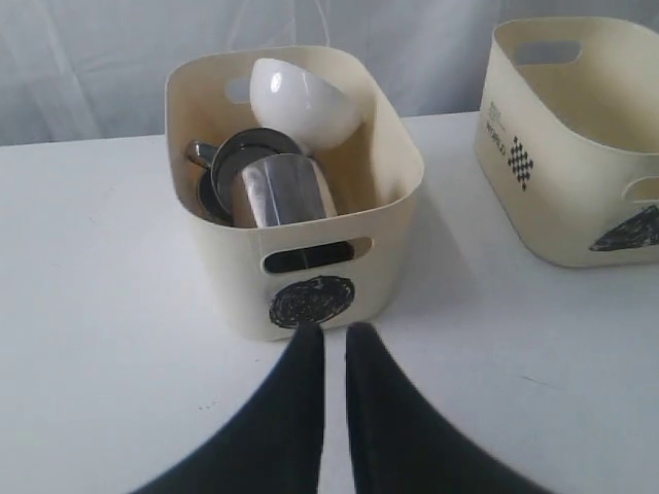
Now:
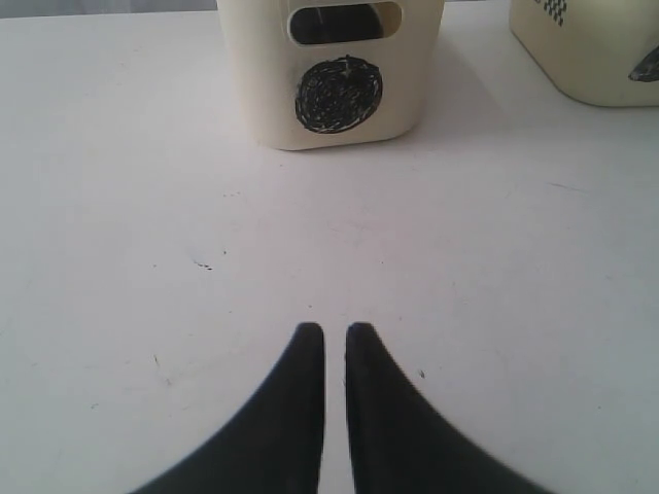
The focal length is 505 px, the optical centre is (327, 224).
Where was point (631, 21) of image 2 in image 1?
[590, 210]
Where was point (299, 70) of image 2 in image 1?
[272, 291]
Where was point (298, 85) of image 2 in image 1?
[272, 300]
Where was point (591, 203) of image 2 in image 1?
[557, 402]
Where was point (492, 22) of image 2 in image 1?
[459, 144]
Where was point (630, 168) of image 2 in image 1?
[593, 350]
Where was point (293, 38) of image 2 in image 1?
[267, 271]
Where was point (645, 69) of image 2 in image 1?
[604, 243]
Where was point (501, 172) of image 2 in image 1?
[472, 361]
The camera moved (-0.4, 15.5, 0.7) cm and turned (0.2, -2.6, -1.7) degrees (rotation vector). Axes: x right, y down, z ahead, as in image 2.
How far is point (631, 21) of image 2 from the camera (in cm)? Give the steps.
In image 1: (590, 210)
Lens distortion: small
Corrected for the turn = (590, 210) rotated by (-0.2, 2.6, 1.7) degrees = (620, 220)
Shift in y = 220 − 21 = 199 px
Pixels from centre = 220 − 224 = -4 px
Depth = (focal length × move down − pixels from centre × move ahead) / shift = (505 × 15.5 − (-4) × 0.7) / 199 = (7827.5 − (-2.8)) / 199 = 7830.3 / 199 = 39.3 cm
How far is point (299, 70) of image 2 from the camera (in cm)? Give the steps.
In image 1: (272, 291)
Lens distortion: small
Corrected for the turn = (272, 291) rotated by (-0.2, 2.6, 1.7) degrees = (293, 291)
Shift in y = 291 − 70 = 221 px
Pixels from centre = 291 − 224 = 67 px
Depth = (focal length × move down − pixels from centre × move ahead) / shift = (505 × 15.5 − 67 × 0.7) / 221 = (7827.5 − 46.9) / 221 = 7780.6 / 221 = 35.2 cm
